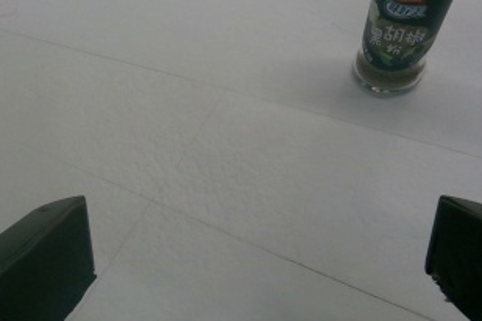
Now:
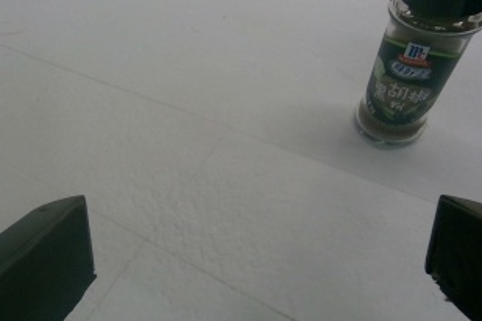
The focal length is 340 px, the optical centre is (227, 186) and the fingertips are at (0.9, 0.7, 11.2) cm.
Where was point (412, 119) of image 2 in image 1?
[410, 62]
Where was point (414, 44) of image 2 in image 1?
out of view
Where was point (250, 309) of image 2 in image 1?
[257, 257]
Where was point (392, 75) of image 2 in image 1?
[387, 17]
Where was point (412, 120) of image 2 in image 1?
[410, 64]
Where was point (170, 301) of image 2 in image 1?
[179, 255]
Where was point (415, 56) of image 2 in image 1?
out of view
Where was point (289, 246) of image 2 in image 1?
[292, 197]
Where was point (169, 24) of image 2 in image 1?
out of view
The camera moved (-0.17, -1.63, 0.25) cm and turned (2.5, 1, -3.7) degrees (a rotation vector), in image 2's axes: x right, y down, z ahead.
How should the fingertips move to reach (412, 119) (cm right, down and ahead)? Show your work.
Same point in image 1: (410, 62)
Lens distortion: small
Without the rotation = (410, 62) rotated by (-2.5, -1, 3.7) degrees = (407, 91)
Shift in y = 91 - 119 = -28 px
Pixels from centre = 91 - 186 = -95 px
Depth = (focal length * move down - pixels from centre * move ahead) / shift = (340 * (-1.63) - (-95) * 0.25) / (-28) = (-554.2 - (-23.75)) / (-28) = -530.45 / (-28) = 18.9 cm
Right of the camera = (x - centre x) * depth / focal length = (412 - 227) * 18.9 / 340 = 10.3 cm
Down from the camera = (y - centre y) * depth / focal length = (119 - 186) * 18.9 / 340 = -3.7 cm
From the fingertips = (right, down, depth) - fingertips = (10.3, -3.7, 18.9) - (0.9, 0.7, 11.2) = (9.4, -4.4, 7.7) cm
If I closed now, would that point be between the fingertips? no
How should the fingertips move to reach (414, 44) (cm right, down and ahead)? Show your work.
Same point in image 1: out of view, so can't triangulate
Estimated depth: about 15.5 cm
Right of the camera = (x - centre x) * depth / focal length = (414 - 227) * 15.5 / 340 = 8.5 cm
Down from the camera = (y - centre y) * depth / focal length = (44 - 186) * 15.5 / 340 = -6.5 cm
From the fingertips = (right, down, depth) - fingertips = (8.5, -6.5, 15.5) - (0.9, 0.7, 11.2) = (7.6, -7.2, 4.3) cm
If I closed now, would that point be between the fingertips? no
